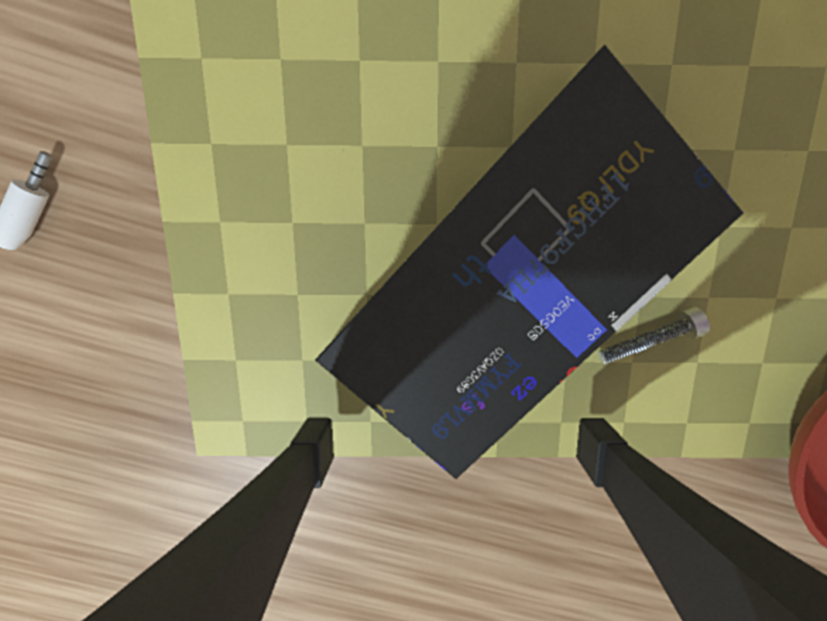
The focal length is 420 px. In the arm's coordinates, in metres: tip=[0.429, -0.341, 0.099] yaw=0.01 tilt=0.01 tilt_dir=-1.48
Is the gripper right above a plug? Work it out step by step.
Plug: at (21, 206)
Spot straight below the gripper: (453, 418)
Offset right in the image: about -0.150 m
Offset up in the image: about 0.083 m
Image right, in the arm's axes = (cos(yaw), sin(yaw)) = (cos(0.01), sin(0.01)) = (1.000, 0.010)
Image up, in the arm's axes = (-sin(yaw), cos(yaw)) = (-0.010, 1.000)
Move = offset right * image right + offset up * image up = -0.150 * (1.000, 0.010) + 0.083 * (-0.010, 1.000) = (-0.151, 0.082) m
New position = tip + move = (0.429, -0.341) + (-0.151, 0.082) = (0.278, -0.259) m
Length of the move = sqrt((-0.151)^2 + 0.082^2) = 0.172 m
Lined up (within 0.02 m)? 0.172 >= 0.02, so no
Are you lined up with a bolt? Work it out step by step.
Bolt: at (683, 325)
Spot straight below the gripper: (453, 418)
Offset right in the image: about 0.086 m
Offset up in the image: about 0.041 m
Image right, in the arm's axes = (cos(yaw), sin(yaw)) = (cos(0.01), sin(0.01)) = (1.000, 0.010)
Image up, in the arm's axes = (-sin(yaw), cos(yaw)) = (-0.010, 1.000)
Move = offset right * image right + offset up * image up = 0.086 * (1.000, 0.010) + 0.041 * (-0.010, 1.000) = (0.086, 0.042) m
New position = tip + move = (0.429, -0.341) + (0.086, 0.042) = (0.515, -0.299) m
Length of the move = sqrt(0.086^2 + 0.042^2) = 0.096 m
Lined up (within 0.02 m)? 0.096 >= 0.02, so no
